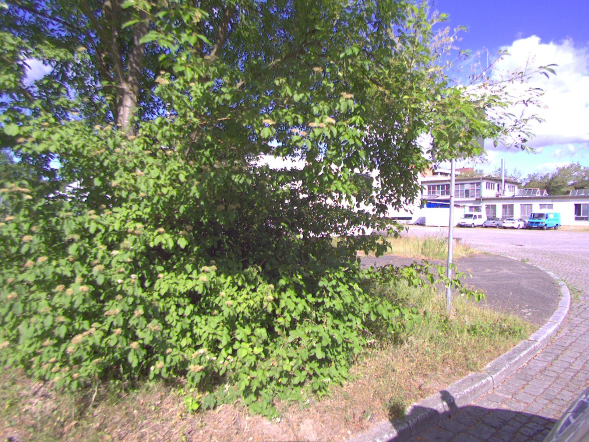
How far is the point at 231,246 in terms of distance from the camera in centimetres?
376

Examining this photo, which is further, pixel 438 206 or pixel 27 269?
pixel 438 206

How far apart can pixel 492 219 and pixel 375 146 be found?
174 ft

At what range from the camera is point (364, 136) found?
2545 millimetres

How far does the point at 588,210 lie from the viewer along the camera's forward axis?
45.9 meters

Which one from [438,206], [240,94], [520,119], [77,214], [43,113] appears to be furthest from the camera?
[438,206]

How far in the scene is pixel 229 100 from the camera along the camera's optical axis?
219 centimetres

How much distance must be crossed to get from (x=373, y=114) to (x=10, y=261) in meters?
2.52

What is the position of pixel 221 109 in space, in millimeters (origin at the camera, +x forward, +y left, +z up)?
(2336, 467, 686)

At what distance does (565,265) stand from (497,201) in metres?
48.1

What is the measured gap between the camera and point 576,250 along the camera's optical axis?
685 inches

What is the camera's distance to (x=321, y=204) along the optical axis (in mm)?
5757

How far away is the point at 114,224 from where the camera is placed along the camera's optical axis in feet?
8.04

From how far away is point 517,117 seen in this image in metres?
2.77

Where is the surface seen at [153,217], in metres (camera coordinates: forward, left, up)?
(2.70, 1.04, 0.02)

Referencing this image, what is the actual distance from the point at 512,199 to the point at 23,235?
6036 centimetres

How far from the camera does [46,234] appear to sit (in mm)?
2239

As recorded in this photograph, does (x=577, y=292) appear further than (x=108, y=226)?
Yes

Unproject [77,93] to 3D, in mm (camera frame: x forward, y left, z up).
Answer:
(3145, 1873, 1057)

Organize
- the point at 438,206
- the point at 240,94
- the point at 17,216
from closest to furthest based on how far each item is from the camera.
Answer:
the point at 240,94
the point at 17,216
the point at 438,206

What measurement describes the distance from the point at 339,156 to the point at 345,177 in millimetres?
149

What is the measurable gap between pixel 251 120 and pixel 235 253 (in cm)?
198

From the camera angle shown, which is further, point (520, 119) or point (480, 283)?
point (480, 283)
